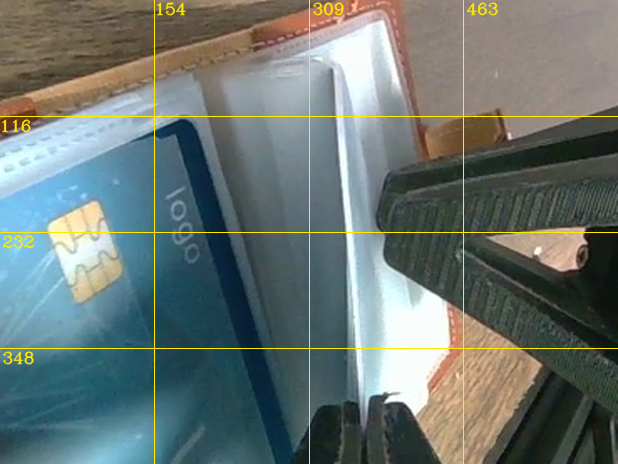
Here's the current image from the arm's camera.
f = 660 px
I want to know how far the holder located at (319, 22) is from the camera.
0.133m
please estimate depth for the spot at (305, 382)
0.125m
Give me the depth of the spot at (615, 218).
0.118m
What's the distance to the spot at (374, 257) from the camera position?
0.145m
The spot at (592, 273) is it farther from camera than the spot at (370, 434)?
Yes
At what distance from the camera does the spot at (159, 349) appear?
0.095m
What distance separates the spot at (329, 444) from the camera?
0.078m
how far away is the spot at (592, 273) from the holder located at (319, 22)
0.090m
